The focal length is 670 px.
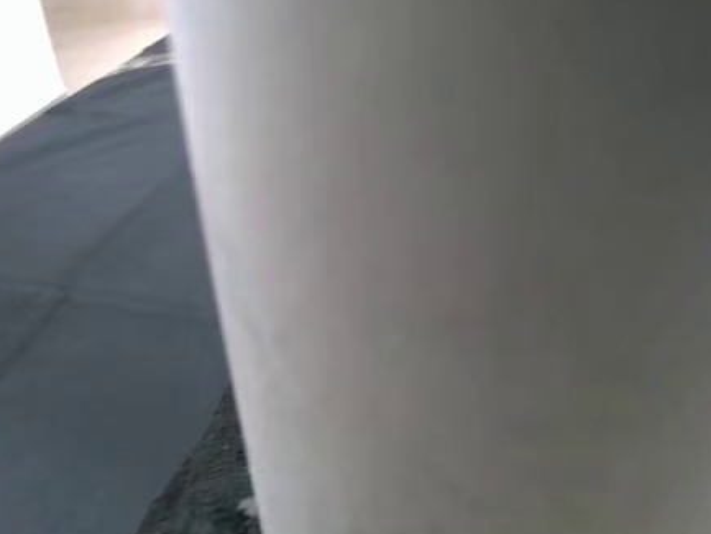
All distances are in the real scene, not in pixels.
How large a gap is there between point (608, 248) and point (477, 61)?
0.015m

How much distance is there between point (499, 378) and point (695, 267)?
0.051ft

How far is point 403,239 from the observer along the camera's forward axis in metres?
0.045

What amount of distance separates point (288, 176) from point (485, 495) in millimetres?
31

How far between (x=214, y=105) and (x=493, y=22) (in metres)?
0.022

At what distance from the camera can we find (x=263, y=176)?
4.8 cm

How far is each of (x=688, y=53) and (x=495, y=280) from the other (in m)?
0.018

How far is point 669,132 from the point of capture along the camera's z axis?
3.9 cm

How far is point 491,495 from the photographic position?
0.056 meters

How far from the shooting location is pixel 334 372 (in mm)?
53

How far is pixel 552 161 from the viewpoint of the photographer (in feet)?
0.134

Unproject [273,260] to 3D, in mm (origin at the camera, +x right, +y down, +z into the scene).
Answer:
(-6, -1, 51)

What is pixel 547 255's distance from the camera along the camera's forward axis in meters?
0.044

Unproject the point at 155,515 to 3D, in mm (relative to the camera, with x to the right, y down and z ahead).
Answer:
(-21, 25, 70)

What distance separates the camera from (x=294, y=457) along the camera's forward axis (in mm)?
61

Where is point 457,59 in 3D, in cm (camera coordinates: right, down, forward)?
(0.6, -1.2, 3.9)

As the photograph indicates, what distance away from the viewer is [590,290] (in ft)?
0.146
